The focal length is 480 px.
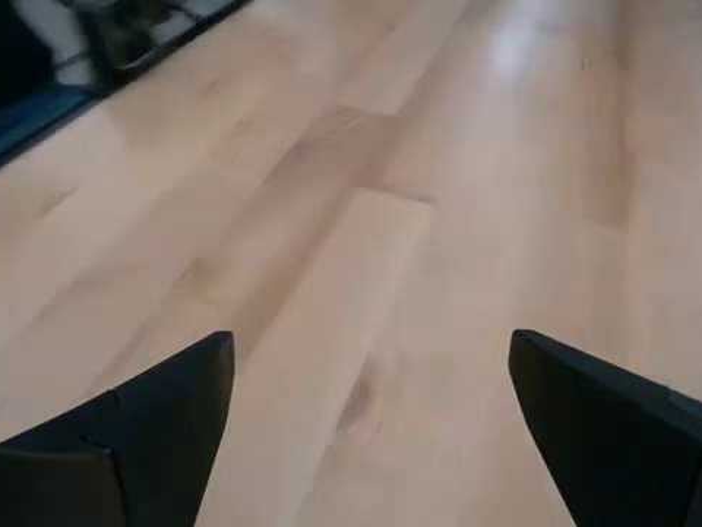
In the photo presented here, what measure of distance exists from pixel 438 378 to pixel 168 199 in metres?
0.17

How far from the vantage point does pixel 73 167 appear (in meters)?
0.27

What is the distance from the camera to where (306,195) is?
0.25 m

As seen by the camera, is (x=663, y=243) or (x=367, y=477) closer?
(x=367, y=477)

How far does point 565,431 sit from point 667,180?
0.24 metres

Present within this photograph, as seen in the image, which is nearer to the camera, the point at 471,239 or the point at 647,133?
the point at 471,239

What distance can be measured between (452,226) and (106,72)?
266 millimetres

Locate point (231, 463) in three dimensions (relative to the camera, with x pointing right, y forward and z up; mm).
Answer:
(-40, 156, -67)

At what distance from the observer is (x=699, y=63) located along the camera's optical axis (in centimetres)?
36.6

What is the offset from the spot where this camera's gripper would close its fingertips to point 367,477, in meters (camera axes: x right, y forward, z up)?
(-0.001, 0.045, -0.051)

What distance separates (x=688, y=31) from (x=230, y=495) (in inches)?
19.39

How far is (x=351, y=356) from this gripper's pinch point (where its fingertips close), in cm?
7.8

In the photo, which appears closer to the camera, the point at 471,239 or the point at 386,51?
the point at 471,239

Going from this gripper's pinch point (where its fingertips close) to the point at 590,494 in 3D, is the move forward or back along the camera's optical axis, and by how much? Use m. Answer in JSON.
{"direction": "back", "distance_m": 0.029}

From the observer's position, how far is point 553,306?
0.20 metres

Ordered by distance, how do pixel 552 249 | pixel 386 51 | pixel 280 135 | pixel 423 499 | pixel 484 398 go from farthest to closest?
pixel 386 51 > pixel 280 135 > pixel 552 249 > pixel 484 398 > pixel 423 499

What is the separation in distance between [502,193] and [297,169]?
113 mm

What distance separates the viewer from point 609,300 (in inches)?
8.16

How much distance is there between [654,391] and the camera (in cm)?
7.5

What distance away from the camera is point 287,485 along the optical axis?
0.498 feet

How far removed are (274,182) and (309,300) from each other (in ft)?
0.28

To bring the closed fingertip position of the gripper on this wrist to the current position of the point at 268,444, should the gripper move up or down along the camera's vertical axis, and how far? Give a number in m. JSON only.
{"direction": "down", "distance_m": 0.043}

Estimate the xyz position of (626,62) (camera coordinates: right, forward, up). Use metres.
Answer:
(0.209, 0.366, 0.153)

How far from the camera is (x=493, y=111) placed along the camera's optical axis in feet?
1.03

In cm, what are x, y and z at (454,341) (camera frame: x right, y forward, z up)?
(4.1, 19.1, -3.1)

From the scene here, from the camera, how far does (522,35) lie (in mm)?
399

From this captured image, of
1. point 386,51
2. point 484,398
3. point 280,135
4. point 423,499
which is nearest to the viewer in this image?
point 423,499
